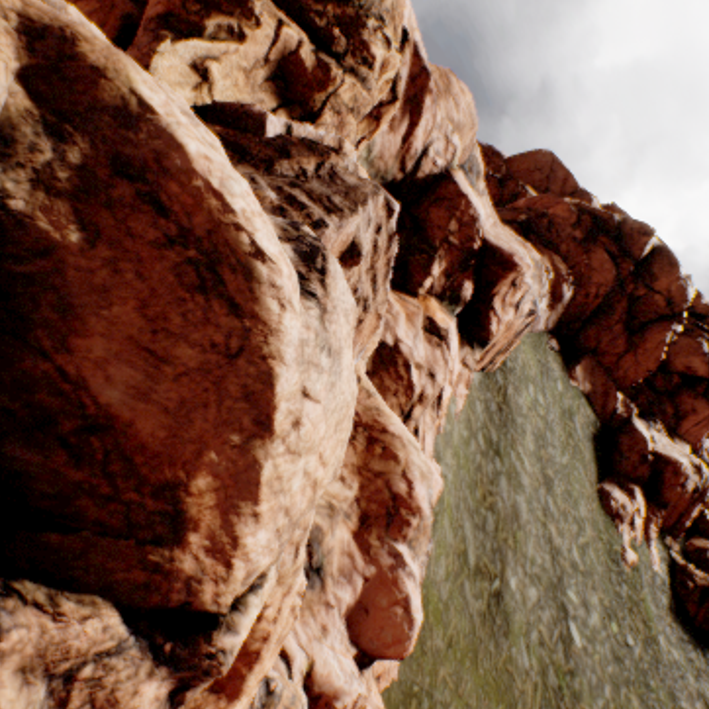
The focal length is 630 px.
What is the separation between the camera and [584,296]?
47470mm

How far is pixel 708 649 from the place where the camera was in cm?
4867

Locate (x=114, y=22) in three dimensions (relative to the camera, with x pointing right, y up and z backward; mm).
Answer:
(-6466, 8937, -16508)

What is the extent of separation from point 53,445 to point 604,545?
45.4 meters

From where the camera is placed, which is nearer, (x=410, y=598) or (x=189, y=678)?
(x=189, y=678)

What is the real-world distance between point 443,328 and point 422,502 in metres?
9.36

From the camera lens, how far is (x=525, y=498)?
34537 millimetres

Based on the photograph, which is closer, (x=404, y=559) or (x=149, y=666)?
(x=149, y=666)

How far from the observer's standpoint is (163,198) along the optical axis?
459 centimetres

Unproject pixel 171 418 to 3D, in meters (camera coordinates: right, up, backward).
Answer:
(-1.34, -0.46, -4.51)

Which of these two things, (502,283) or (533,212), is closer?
(502,283)

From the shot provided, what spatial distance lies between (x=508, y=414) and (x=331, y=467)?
3060cm

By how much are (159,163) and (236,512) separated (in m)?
2.67

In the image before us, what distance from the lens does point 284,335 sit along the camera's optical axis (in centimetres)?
481

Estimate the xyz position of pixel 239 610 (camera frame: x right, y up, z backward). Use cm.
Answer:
(-91, -201, -492)

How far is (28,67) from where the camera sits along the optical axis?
4.18 meters

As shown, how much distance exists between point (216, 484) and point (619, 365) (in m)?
51.7

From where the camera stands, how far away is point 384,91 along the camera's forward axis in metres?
18.4

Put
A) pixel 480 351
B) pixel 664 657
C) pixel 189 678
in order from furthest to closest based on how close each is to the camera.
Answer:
pixel 664 657 → pixel 480 351 → pixel 189 678

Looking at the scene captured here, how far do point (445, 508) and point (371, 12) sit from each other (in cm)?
1829

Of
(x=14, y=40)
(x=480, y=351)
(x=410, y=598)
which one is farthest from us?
(x=480, y=351)

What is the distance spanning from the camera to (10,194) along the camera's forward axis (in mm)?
4071

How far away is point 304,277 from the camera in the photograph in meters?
5.56
